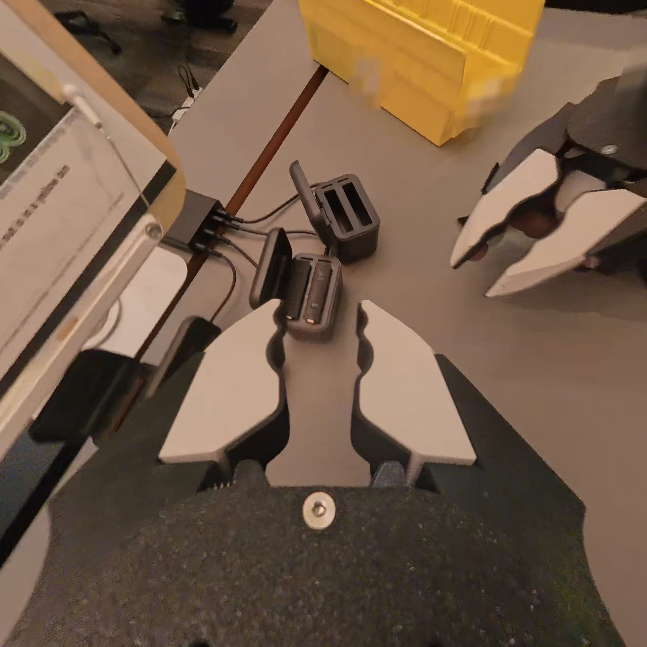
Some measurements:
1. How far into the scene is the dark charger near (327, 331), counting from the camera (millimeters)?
Its depth is about 247 mm.
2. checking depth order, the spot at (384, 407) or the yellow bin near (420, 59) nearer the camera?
The spot at (384, 407), by the look of it.
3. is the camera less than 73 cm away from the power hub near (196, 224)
yes
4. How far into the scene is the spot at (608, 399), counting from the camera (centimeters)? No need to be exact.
Looks like 24 cm.
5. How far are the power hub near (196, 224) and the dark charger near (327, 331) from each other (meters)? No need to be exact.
0.21 m or so.
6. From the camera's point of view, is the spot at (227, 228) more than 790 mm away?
no
